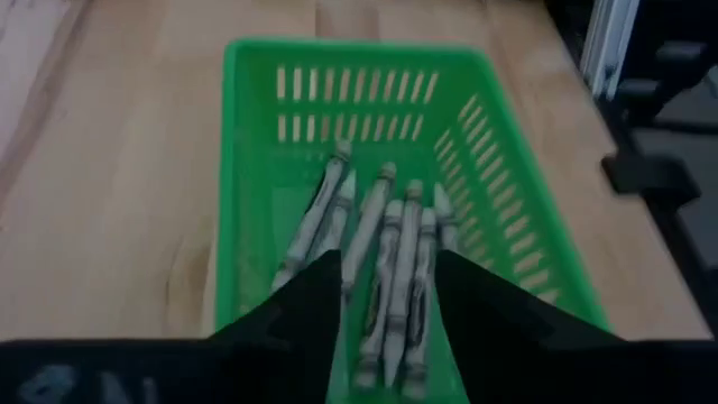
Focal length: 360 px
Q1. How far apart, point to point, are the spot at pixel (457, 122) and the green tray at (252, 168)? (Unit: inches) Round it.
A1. 4 in.

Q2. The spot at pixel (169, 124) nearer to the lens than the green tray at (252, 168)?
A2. No.

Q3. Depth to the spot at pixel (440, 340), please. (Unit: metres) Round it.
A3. 0.16 m.

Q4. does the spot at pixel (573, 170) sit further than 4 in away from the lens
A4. Yes.

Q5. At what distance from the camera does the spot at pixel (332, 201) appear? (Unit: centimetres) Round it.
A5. 18 cm.

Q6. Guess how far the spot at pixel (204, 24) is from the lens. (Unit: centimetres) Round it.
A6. 23 cm.

